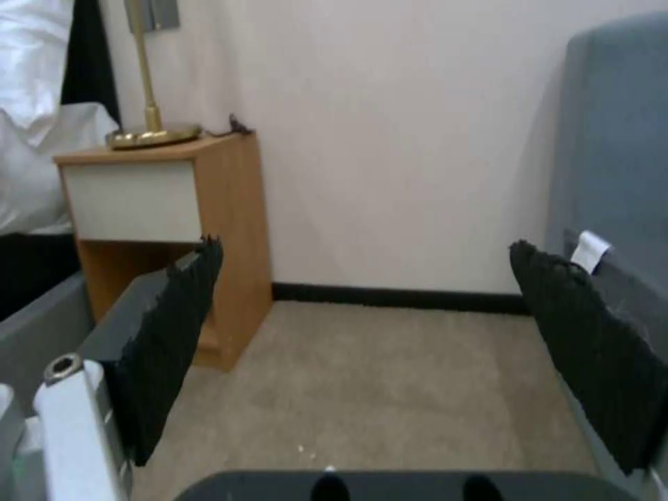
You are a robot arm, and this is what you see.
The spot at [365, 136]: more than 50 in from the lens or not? no
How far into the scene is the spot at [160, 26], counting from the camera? 40.7 in
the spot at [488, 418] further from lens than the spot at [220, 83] no
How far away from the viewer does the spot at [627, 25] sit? 25.8 in
